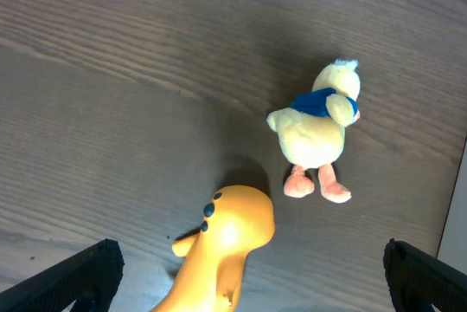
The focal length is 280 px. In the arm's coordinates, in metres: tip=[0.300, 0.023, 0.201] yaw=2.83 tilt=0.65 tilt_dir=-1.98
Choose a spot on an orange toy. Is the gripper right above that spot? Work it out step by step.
Orange toy: pixel (237, 229)
Going straight down, the gripper lands at: (235, 227)
Gap right in the image ~ 0.001 m
Gap up in the image ~ -0.001 m
Image right, in the arm's axes = (cos(yaw), sin(yaw)) = (cos(2.83), sin(2.83)) = (-0.952, 0.307)
Image up, in the arm's axes = (-sin(yaw), cos(yaw)) = (-0.307, -0.952)
Move = gap right * image right + gap up * image up = 0.001 * (-0.952, 0.307) + (-0.001) * (-0.307, -0.952) = (-0.001, 0.001) m
Target = tip + move = (0.300, 0.023) + (-0.001, 0.001) = (0.299, 0.024) m
Length of the move = sqrt((-0.001)**2 + 0.001**2) = 0.001 m
Lined up (within 0.02 m)? 0.001 < 0.02, so yes
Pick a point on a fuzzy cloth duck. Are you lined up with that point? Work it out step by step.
Fuzzy cloth duck: pixel (309, 124)
Going straight down, the gripper lands at: (235, 227)
Gap right in the image ~ 0.065 m
Gap up in the image ~ 0.094 m
Image right, in the arm's axes = (cos(yaw), sin(yaw)) = (cos(2.83), sin(2.83)) = (-0.952, 0.307)
Image up, in the arm's axes = (-sin(yaw), cos(yaw)) = (-0.307, -0.952)
Move = gap right * image right + gap up * image up = 0.065 * (-0.952, 0.307) + 0.094 * (-0.307, -0.952) = (-0.091, -0.070) m
Target = tip + move = (0.300, 0.023) + (-0.091, -0.070) = (0.209, -0.047) m
Length of the move = sqrt((-0.091)**2 + (-0.070)**2) = 0.115 m
Lined up (within 0.02 m)? 0.115 >= 0.02, so no
